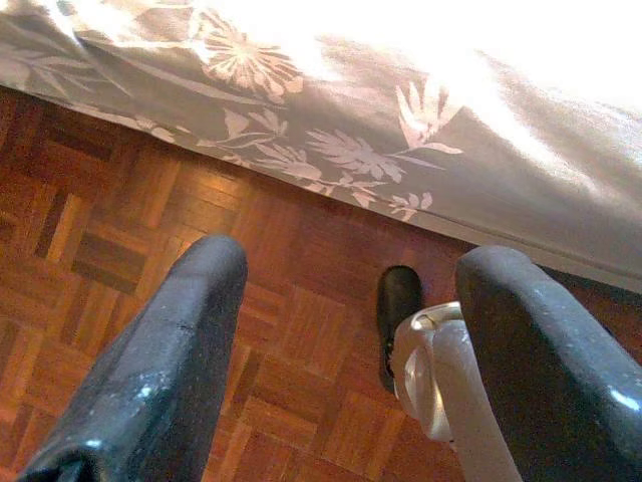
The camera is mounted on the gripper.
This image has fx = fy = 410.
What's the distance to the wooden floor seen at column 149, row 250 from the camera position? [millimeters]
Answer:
713 millimeters.
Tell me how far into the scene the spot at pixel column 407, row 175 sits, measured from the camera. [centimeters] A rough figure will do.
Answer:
Close to 36 centimeters.
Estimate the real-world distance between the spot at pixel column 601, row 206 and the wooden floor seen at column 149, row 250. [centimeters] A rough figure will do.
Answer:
Close to 66 centimeters.
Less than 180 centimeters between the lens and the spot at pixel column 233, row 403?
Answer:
yes
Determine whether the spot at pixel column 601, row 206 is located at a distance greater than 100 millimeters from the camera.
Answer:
yes
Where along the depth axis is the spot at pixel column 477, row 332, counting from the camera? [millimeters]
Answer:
96 millimeters or so.
